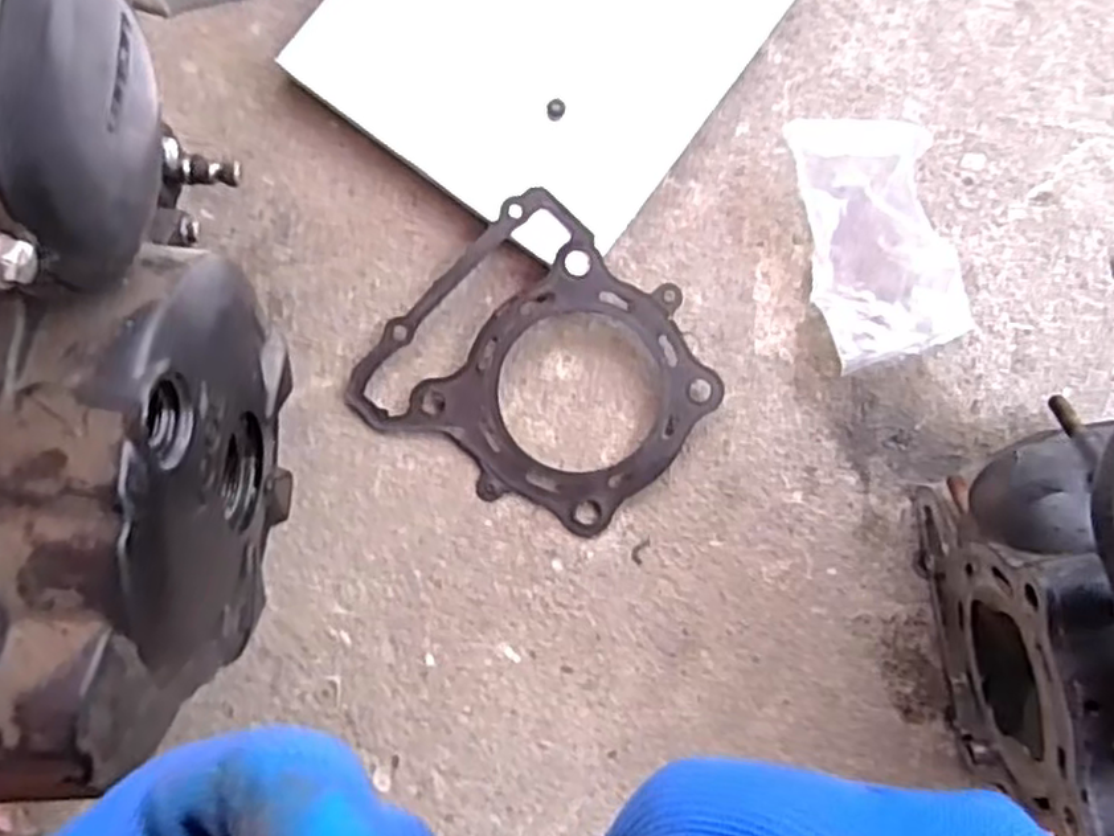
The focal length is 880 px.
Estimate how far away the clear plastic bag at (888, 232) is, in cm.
43.3
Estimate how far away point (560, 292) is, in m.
0.413
